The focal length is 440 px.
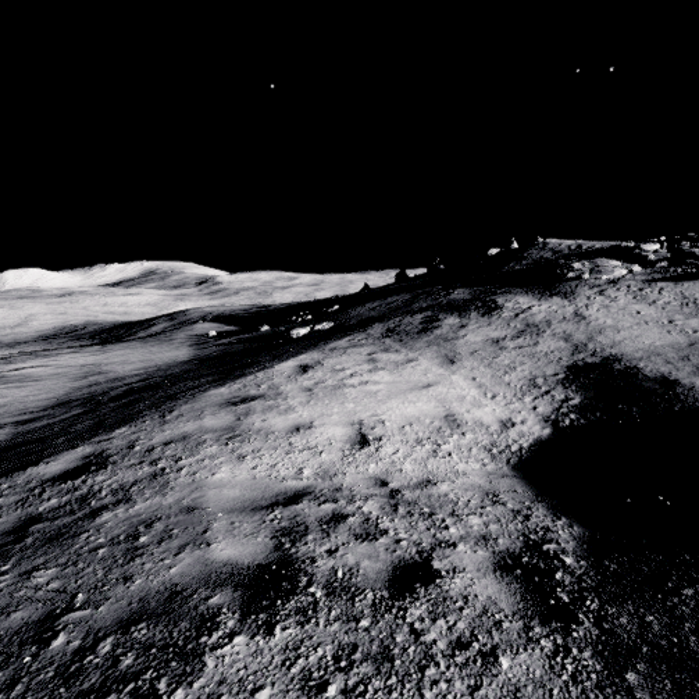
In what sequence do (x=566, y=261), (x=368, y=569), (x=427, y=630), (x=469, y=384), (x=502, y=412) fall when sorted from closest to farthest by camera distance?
(x=427, y=630)
(x=368, y=569)
(x=502, y=412)
(x=469, y=384)
(x=566, y=261)

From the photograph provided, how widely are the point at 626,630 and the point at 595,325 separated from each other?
13.9m

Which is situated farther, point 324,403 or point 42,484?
point 324,403

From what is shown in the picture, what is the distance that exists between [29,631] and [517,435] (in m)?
7.64

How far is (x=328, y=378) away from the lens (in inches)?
414

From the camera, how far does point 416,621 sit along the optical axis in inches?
115

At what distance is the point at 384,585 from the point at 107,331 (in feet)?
278

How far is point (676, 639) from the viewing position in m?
2.84

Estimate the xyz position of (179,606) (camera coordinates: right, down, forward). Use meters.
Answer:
(-1.19, 1.81, 2.94)

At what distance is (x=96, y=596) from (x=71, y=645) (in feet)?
1.70

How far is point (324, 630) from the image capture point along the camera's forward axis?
276 cm

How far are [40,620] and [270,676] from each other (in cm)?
180

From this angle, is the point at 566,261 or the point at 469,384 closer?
the point at 469,384

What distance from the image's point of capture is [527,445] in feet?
26.1

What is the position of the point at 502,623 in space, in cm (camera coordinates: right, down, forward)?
(107, 192, 299)

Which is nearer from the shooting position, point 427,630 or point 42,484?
point 427,630

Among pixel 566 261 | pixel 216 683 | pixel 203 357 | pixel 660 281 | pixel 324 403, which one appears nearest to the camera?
pixel 216 683

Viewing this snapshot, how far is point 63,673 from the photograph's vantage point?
2397 millimetres

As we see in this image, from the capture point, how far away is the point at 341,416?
7984 millimetres

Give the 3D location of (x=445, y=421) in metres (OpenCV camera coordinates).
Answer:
(1.80, 1.40, 8.36)

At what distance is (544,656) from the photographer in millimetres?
2681

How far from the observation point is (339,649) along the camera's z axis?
2.59 metres

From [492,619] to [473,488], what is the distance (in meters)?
2.94
